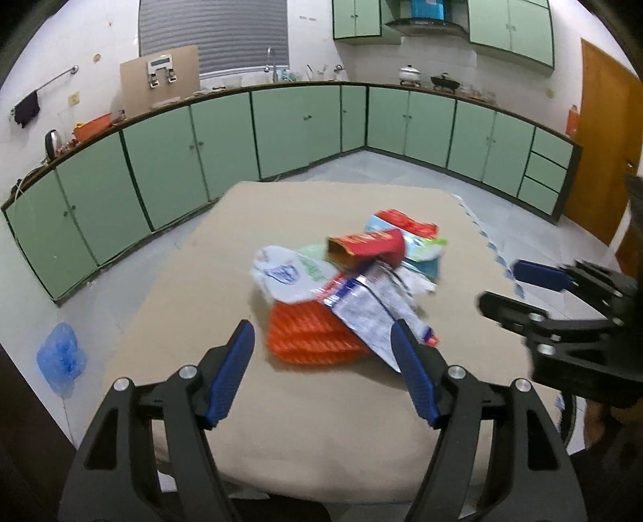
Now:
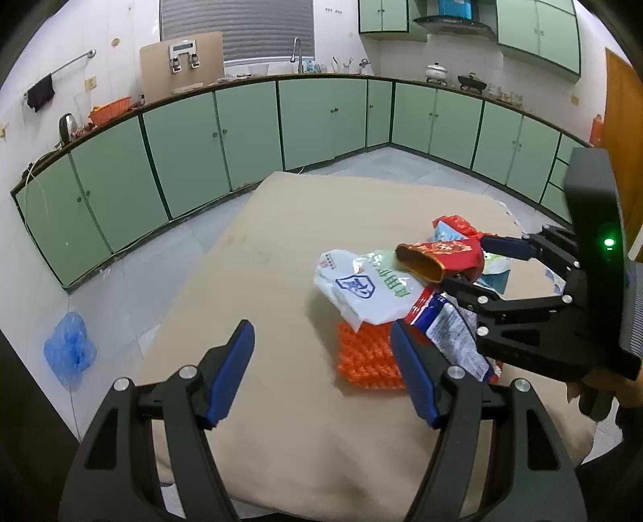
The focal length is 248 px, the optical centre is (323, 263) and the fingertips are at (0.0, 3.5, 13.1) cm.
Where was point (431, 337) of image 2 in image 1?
[339, 315]
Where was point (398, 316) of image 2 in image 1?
[312, 297]
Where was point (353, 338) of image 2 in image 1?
[276, 318]
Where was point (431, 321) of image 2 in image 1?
[341, 301]
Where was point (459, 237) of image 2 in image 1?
[391, 228]
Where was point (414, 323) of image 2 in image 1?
[326, 304]
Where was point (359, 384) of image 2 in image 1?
[283, 358]
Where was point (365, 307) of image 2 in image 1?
[286, 291]
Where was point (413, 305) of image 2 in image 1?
[327, 288]
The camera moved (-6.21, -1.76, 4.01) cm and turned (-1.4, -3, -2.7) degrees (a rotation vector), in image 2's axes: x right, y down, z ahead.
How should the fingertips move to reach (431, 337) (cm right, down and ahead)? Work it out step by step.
In image 1: (339, 315)
Lens distortion: too large to triangulate
Depth ≈ 17.9 cm
Right of the camera ≈ 8.7 cm
Down from the camera ≈ 5.9 cm
From the fingertips = (right, down, depth) − fingertips = (8.7, 5.9, 17.9) − (0.0, 3.5, 13.1) = (8.7, 2.4, 4.8) cm
Between the fingers? no
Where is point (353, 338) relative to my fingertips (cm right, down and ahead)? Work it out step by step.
In image 1: (276, 318)
Lens distortion: small
Without the rotation = (276, 318) rotated by (1.4, 3, 2.7) degrees = (287, 309)
Shift in x = 287 − 353 = -66 px
Pixels from centre = 287 − 323 = -36 px
Depth = (focal length × move right − pixels from centre × move ahead) ÷ shift = (248 × (-6.21) − (-36) × 4.01) ÷ (-66) = (-1540.08 − (-144.36)) ÷ (-66) = -1395.72 ÷ (-66) = 21.1 cm
Right of the camera ≈ 2.7 cm
Down from the camera ≈ 6.6 cm
From the fingertips = (right, down, depth) − fingertips = (2.7, 6.6, 21.1) − (0.0, 3.5, 13.1) = (2.7, 3.1, 8.0) cm
Between the fingers? no
